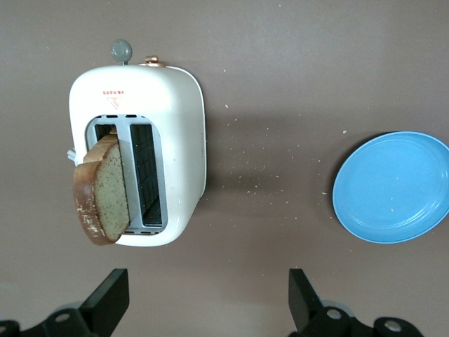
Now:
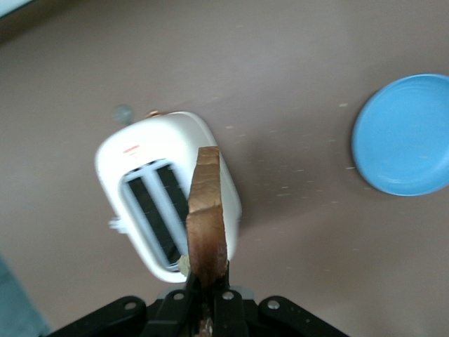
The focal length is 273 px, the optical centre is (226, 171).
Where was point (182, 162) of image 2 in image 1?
[162, 127]
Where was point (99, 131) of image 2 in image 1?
[89, 52]
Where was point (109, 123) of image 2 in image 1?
[103, 48]
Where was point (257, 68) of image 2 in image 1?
[279, 58]
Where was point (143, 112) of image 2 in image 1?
[143, 55]
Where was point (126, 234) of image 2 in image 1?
hidden
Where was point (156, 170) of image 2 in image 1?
[132, 126]
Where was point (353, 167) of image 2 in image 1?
[328, 194]
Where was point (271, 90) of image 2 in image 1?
[283, 87]
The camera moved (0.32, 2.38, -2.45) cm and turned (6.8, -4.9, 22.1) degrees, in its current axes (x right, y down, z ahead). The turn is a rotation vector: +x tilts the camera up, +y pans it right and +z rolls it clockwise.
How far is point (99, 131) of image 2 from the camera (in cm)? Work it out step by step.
Match in image 1: (89, 52)
Lens distortion: small
Corrected for the turn = (89, 52) rotated by (-6.8, 4.9, -22.1) degrees = (95, 143)
Shift in y = 143 - 131 = 12 px
Pixels from centre = 143 - 171 = -28 px
Depth = (focal length * move down - pixels from centre * move ahead) / shift = (273 * 2.38 - (-28) * (-2.45)) / 12 = (649.74 - 68.6) / 12 = 581.14 / 12 = 48.4 cm
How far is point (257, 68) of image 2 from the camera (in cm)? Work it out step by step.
Match in image 1: (279, 58)
Lens distortion: small
Corrected for the turn = (279, 58) rotated by (-6.8, 4.9, -22.1) degrees = (261, 77)
Shift in y = 77 - 68 = 9 px, too small to triangulate
Depth by eye ~ 45.2 cm
